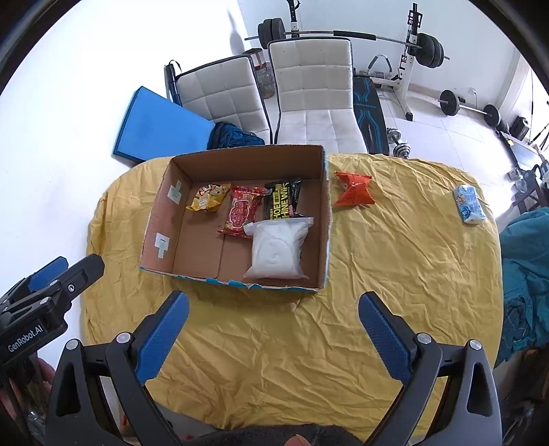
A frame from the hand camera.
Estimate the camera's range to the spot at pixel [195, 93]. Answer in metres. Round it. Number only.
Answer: 0.78
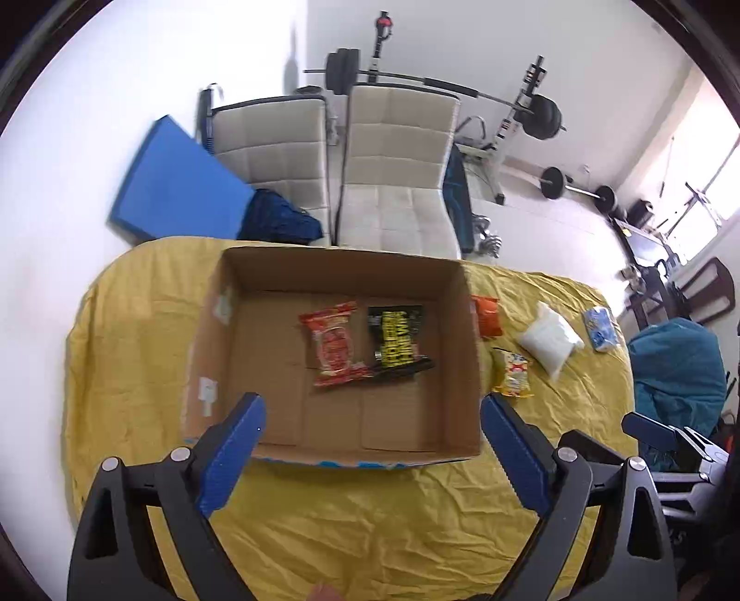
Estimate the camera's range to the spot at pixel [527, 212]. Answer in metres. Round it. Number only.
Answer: 1.69
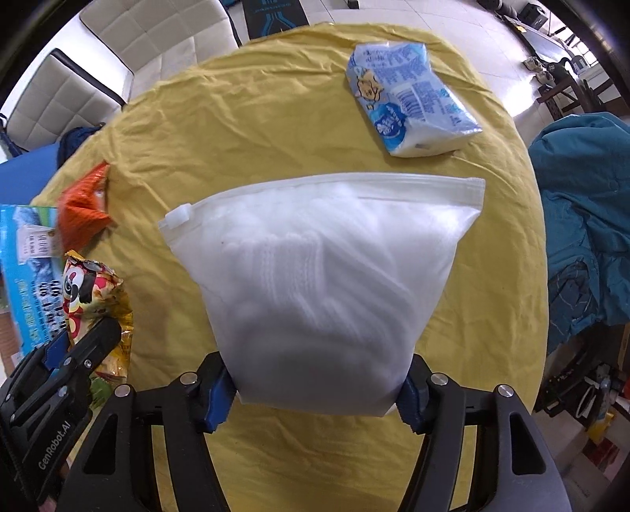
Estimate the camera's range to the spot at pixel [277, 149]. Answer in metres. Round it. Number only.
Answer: 0.16
